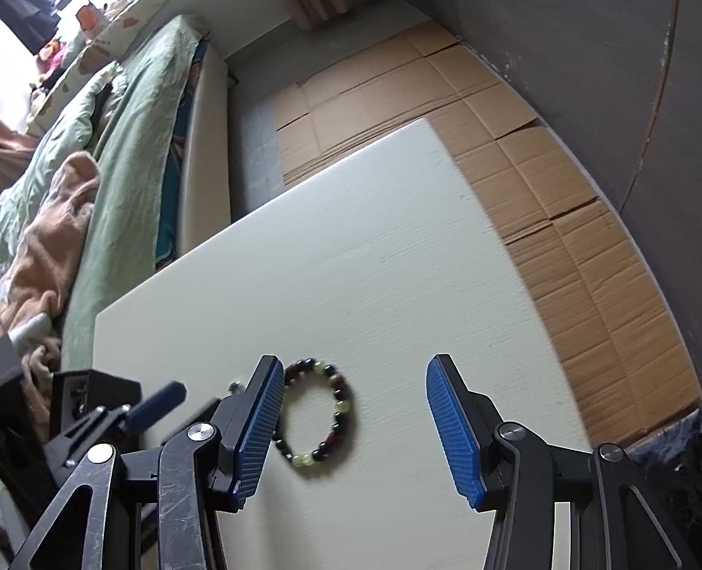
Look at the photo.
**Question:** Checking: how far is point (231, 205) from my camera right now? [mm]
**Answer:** 1020

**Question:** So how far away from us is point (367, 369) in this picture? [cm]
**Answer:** 20.5

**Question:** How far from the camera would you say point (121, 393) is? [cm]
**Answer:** 26.4

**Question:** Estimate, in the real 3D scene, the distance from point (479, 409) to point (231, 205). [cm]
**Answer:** 105.6

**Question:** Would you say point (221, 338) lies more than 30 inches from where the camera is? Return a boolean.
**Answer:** False

